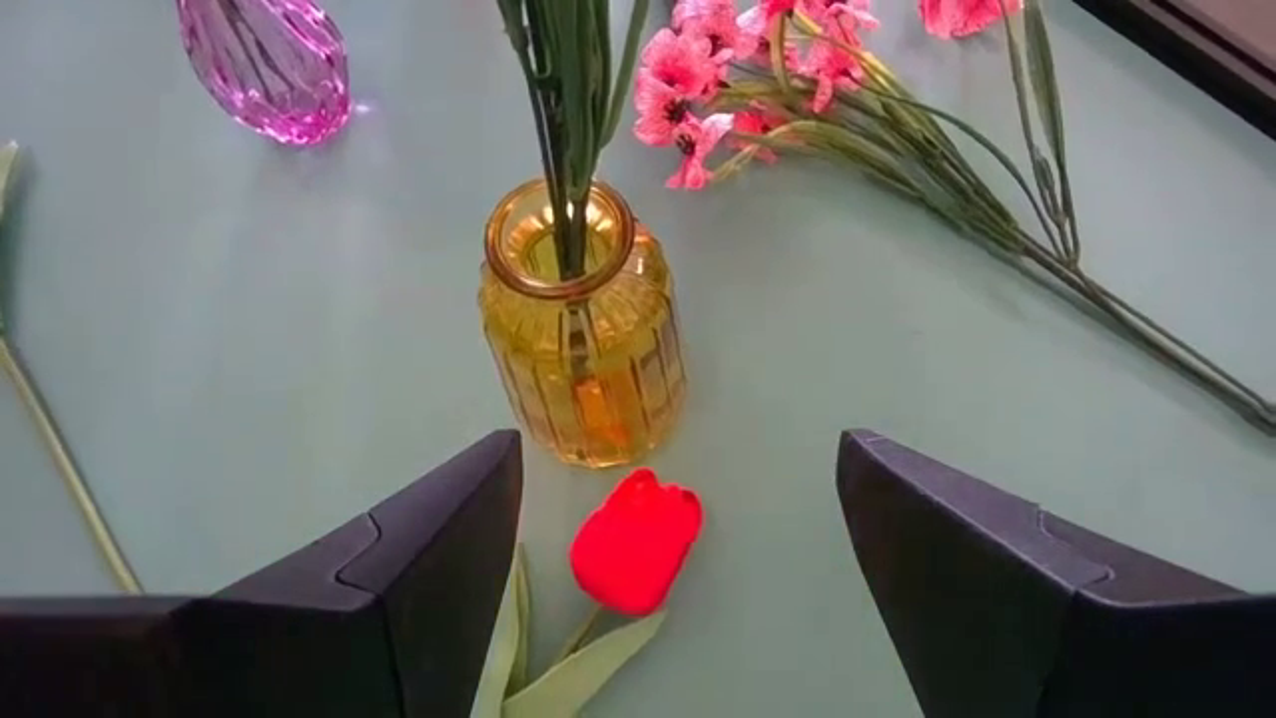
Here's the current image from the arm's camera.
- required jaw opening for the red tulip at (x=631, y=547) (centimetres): 3.5
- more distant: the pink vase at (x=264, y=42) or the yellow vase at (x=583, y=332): pink vase
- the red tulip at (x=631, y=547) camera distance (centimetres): 21.7
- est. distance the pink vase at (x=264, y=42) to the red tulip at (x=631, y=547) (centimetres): 25.3
